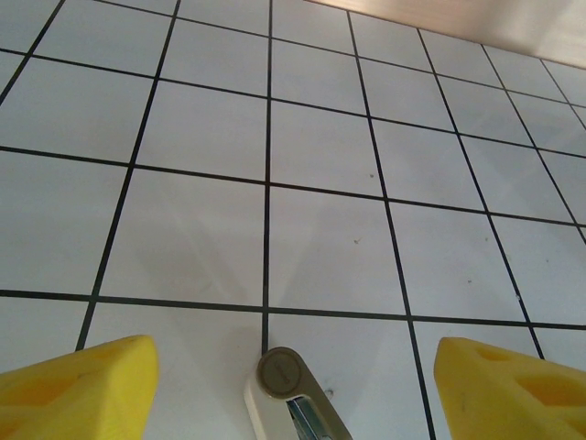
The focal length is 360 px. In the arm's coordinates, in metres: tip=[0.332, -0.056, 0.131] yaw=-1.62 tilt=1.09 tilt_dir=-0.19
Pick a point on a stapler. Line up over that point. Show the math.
Stapler: at (287, 373)
Spot straight below the gripper: (236, 415)
Gap right in the image ≈ 0.020 m
Gap up in the image ≈ 0.017 m
Image right, in the arm's axes = (cos(yaw), sin(yaw)) = (cos(-1.62), sin(-1.62)) = (-0.049, -0.999)
Image up, in the arm's axes = (-sin(yaw), cos(yaw)) = (0.999, -0.049)
Move = gap right × image right + gap up × image up = 0.020 × (-0.049, -0.999) + 0.017 × (0.999, -0.049) = (0.016, -0.021) m
Goal = tip + move = (0.332, -0.056) + (0.016, -0.021) = (0.348, -0.077) m
Length of the move = √(0.016² + (-0.021)²) = 0.026 m
Lined up before moving (within 0.02 m)? 0.026 ≥ 0.02, so no
